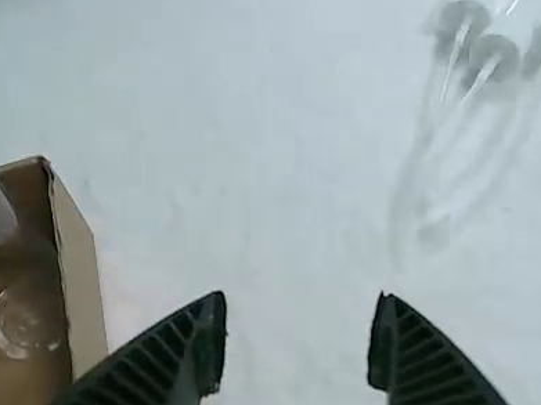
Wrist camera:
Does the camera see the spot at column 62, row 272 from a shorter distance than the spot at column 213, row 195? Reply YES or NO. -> YES.
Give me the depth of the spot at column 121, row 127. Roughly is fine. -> Roughly 32 cm.
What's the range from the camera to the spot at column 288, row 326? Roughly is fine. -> Roughly 24 cm.
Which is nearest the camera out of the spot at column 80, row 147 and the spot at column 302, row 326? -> The spot at column 302, row 326.
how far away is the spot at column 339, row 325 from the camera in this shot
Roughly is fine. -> Roughly 24 cm.
